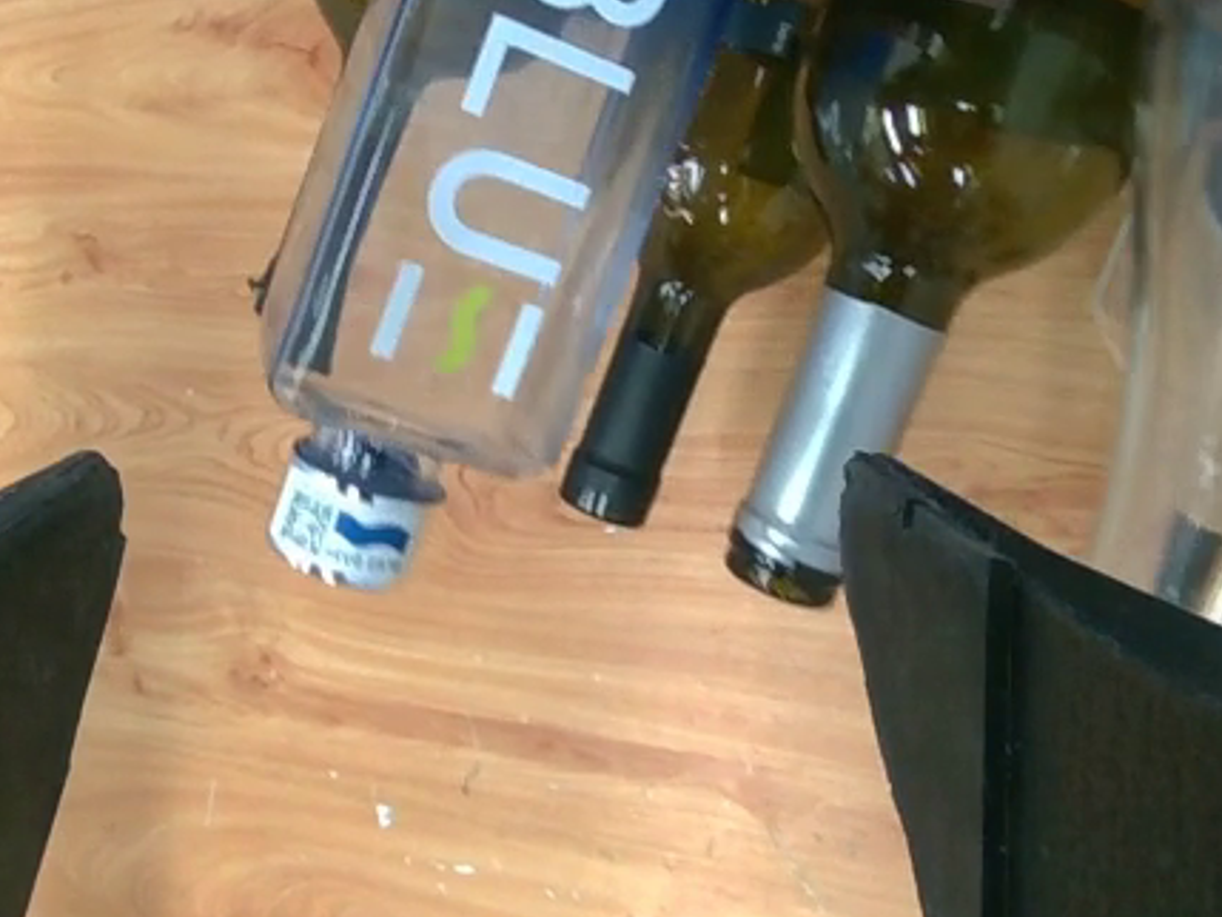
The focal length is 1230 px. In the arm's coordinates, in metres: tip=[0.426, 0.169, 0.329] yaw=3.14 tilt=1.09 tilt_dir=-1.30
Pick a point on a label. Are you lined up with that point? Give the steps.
Label: pixel (340, 528)
Where the gripper would land if lowered straight down: (796, 497)
Error right in the image ≈ -0.075 m
Error up in the image ≈ -0.006 m
Image right, in the arm's axes = (cos(yaw), sin(yaw)) = (cos(3.14), sin(3.14)) = (-1.000, 0.002)
Image up, in the arm's axes = (-sin(yaw), cos(yaw)) = (-0.002, -1.000)
Move = error right × image right + error up × image up = -0.075 × (-1.000, 0.002) + (-0.006) × (-0.002, -1.000) = (0.075, 0.006) m
Goal = tip + move = (0.426, 0.169) + (0.075, 0.006) = (0.501, 0.175) m
Distance to move = √(0.075² + 0.006²) = 0.075 m
Lined up (within 0.02 m)? 0.075 ≥ 0.02, so no
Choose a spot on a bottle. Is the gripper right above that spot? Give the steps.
Bottle: pixel (969, 98)
Where the gripper would land if lowered straight down: (796, 497)
Error right in the image ≈ 0.043 m
Error up in the image ≈ 0.080 m
Image right, in the arm's axes = (cos(yaw), sin(yaw)) = (cos(3.14), sin(3.14)) = (-1.000, 0.002)
Image up, in the arm's axes = (-sin(yaw), cos(yaw)) = (-0.002, -1.000)
Move = error right × image right + error up × image up = 0.043 × (-1.000, 0.002) + 0.080 × (-0.002, -1.000) = (-0.043, -0.080) m
Goal = tip + move = (0.426, 0.169) + (-0.043, -0.080) = (0.383, 0.089) m
Distance to move = √((-0.043)² + (-0.080)²) = 0.091 m
Lined up (within 0.02 m)? 0.091 ≥ 0.02, so no
